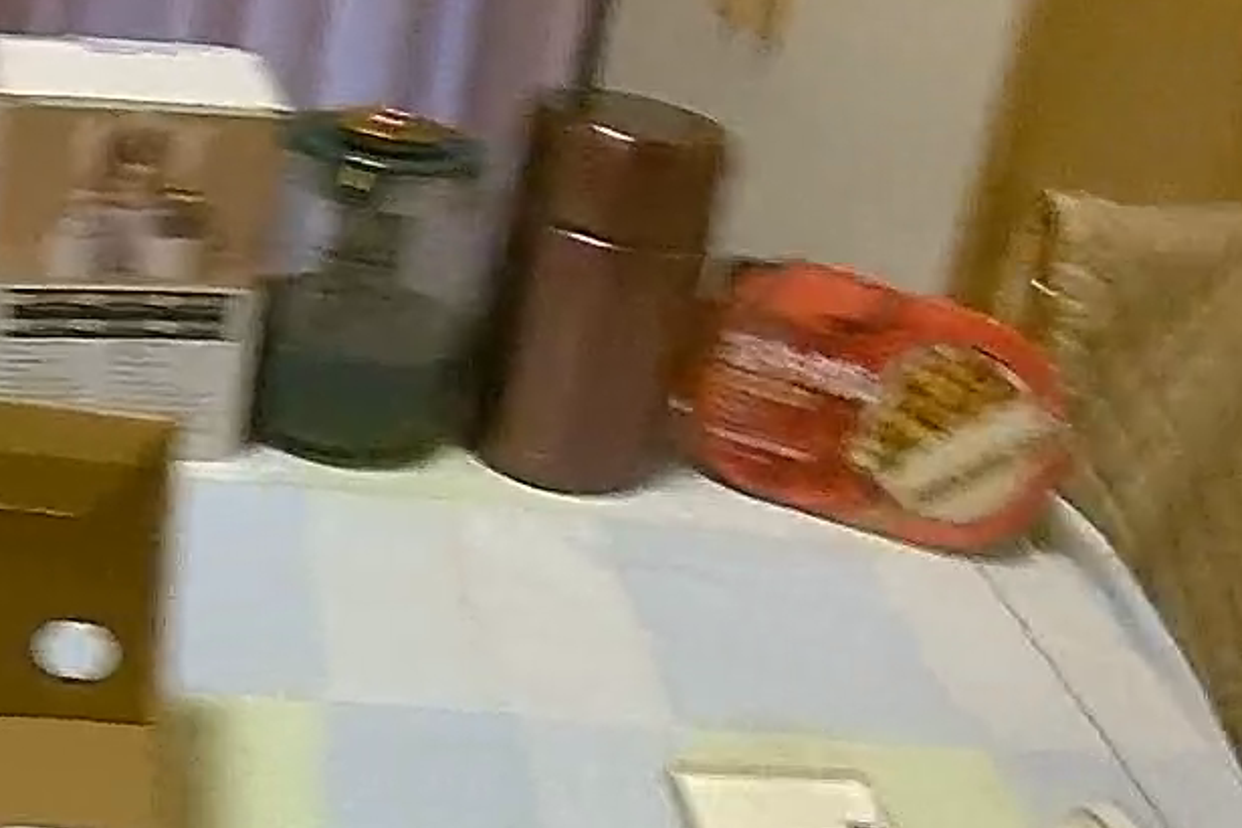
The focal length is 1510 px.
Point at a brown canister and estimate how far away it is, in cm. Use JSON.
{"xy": [627, 178], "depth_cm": 70.6}
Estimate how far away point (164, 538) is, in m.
0.480
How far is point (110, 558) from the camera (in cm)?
50.6
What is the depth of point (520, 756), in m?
0.581
